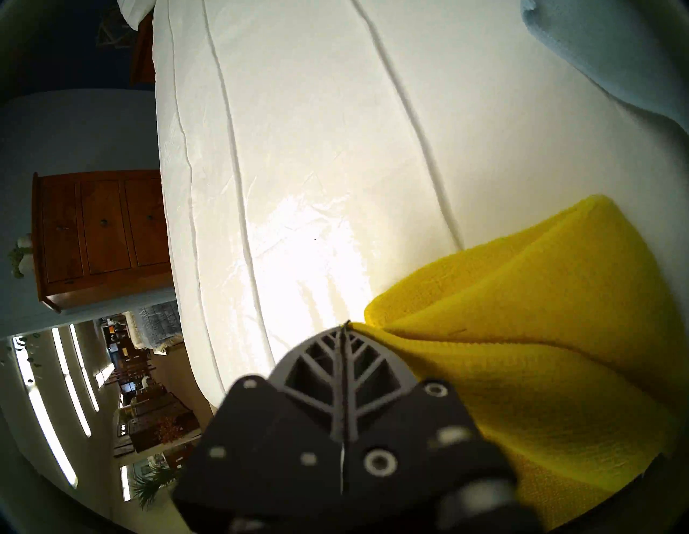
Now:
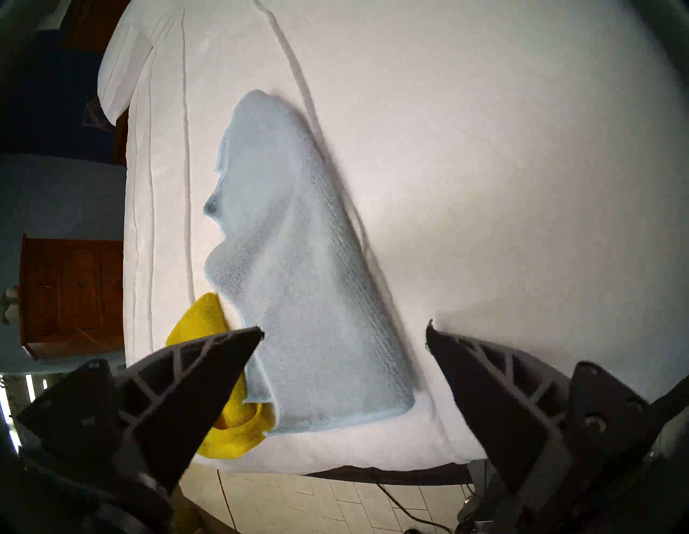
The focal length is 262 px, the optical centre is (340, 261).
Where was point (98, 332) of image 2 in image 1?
[129, 273]
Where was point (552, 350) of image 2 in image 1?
out of view
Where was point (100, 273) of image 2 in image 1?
[127, 206]
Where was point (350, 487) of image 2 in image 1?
hidden
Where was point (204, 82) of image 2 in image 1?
out of view
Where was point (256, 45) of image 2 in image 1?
out of view
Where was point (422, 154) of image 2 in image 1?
out of view
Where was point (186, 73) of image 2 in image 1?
out of view
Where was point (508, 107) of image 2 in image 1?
out of view
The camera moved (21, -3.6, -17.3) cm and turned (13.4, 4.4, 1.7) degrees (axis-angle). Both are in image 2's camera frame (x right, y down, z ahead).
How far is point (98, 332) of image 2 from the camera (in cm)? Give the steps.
In image 1: (129, 273)
Lens distortion: too large to triangulate
Depth by eye ≈ 119.1 cm
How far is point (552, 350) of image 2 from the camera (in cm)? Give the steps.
In image 1: out of view, so can't triangulate
Depth by eye ≈ 9.8 cm
